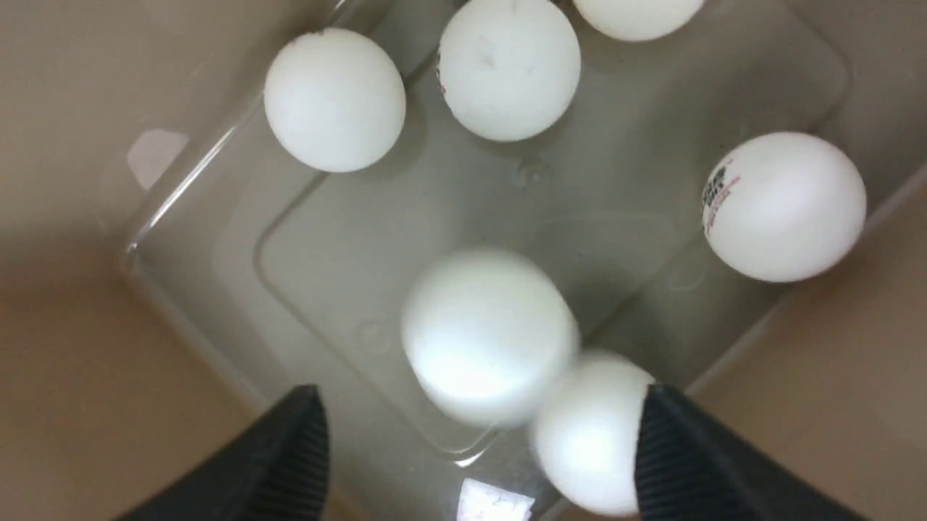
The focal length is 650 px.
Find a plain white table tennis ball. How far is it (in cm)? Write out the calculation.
Location: (510, 66)
Endpoints: (438, 70), (580, 70)
Size in pixels = 580 - 438 = 142 px
Real size ≈ 3.8 cm
Distance = focal length · real size / size in pixels = 650 · 3.8 / 142 = 17.4 cm
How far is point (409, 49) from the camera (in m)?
0.21
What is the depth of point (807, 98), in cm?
19.2
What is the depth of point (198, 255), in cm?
22.2
